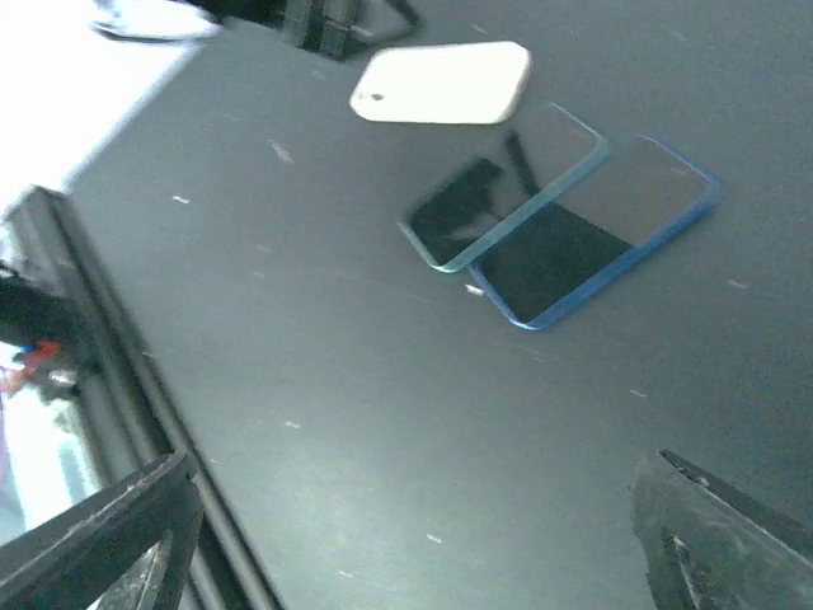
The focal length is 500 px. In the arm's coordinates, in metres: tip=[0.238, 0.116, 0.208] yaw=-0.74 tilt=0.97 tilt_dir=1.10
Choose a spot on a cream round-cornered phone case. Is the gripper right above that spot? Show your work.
Cream round-cornered phone case: pixel (447, 83)
Where the gripper would land: (553, 529)
Error right in the picture: about -0.041 m
Error up in the picture: about 0.353 m
Picture right, in the arm's axes = (cos(yaw), sin(yaw)) = (cos(-0.74), sin(-0.74)) = (0.738, -0.674)
Picture up, in the arm's axes = (-sin(yaw), cos(yaw)) = (0.674, 0.738)
Move = error right * picture right + error up * picture up = -0.041 * (0.738, -0.674) + 0.353 * (0.674, 0.738) = (0.208, 0.288) m
Goal = tip + move = (0.238, 0.116) + (0.208, 0.288) = (0.446, 0.404) m
Length of the move = sqrt(0.208^2 + 0.288^2) = 0.355 m
Lined up (within 0.02 m)? 0.355 >= 0.02, so no
